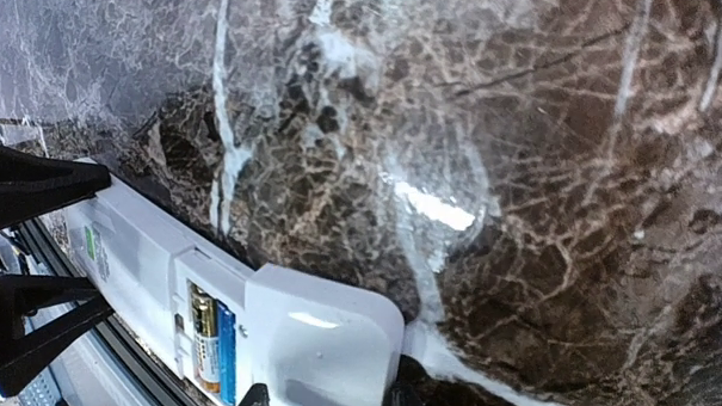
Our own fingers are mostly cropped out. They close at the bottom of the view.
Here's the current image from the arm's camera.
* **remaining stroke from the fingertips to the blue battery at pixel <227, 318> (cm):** 2
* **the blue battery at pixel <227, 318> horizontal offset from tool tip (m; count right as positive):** -0.03
